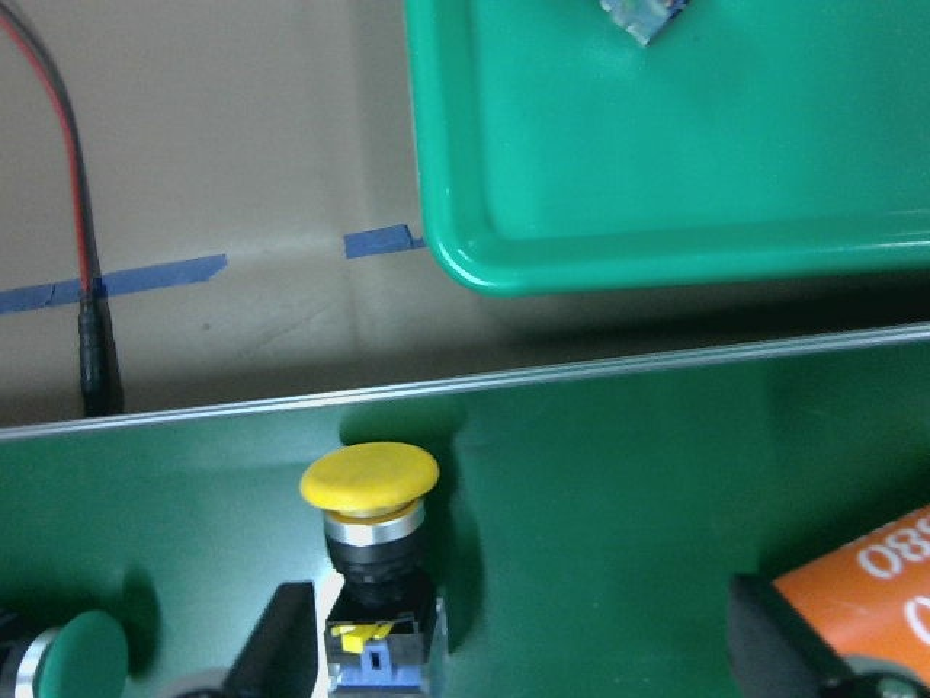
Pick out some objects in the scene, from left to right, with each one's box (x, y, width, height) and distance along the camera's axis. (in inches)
1. green push button: [33, 611, 95, 87]; 8.5 in
2. black power connector: [78, 294, 44, 123]; 11.3 in
3. yellow push button: [301, 442, 138, 76]; 7.6 in
4. green plastic tray: [407, 0, 523, 295]; 10.2 in
5. orange box: [775, 506, 155, 179]; 6.9 in

